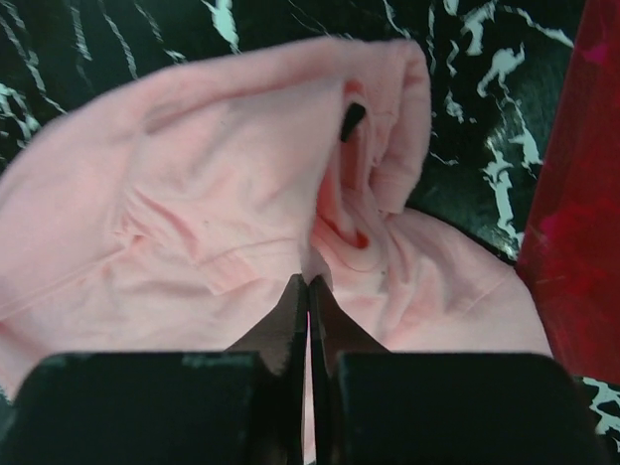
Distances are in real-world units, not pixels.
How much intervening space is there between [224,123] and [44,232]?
7.84 inches

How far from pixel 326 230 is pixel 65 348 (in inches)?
12.92

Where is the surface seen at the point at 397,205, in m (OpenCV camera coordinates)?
(0.044, -0.014, 0.195)

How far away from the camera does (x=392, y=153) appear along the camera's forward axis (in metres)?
0.189

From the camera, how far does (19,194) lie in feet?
0.931

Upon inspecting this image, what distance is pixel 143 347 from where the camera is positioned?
32.6cm

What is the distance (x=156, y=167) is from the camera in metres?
0.222

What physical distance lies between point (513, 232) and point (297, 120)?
0.392 feet

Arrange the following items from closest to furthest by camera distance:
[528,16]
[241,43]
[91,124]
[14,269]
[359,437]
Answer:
[359,437] < [528,16] < [241,43] < [91,124] < [14,269]

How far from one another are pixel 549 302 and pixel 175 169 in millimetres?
213

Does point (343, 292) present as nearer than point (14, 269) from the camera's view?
Yes

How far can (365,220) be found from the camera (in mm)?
189

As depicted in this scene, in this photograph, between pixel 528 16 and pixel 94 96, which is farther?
pixel 94 96

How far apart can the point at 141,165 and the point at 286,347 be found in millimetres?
182

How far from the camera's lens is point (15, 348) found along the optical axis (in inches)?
16.10

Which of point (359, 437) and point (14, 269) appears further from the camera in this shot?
point (14, 269)

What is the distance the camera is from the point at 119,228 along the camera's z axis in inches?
10.65

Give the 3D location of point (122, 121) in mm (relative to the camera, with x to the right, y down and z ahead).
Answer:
(-112, -66, 232)

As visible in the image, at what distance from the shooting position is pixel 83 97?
9.86 inches

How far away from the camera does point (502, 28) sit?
161 mm

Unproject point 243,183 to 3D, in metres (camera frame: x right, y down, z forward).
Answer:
(-0.034, -0.025, 0.199)

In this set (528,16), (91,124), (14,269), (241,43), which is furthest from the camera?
(14,269)

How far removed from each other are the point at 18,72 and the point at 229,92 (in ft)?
0.548
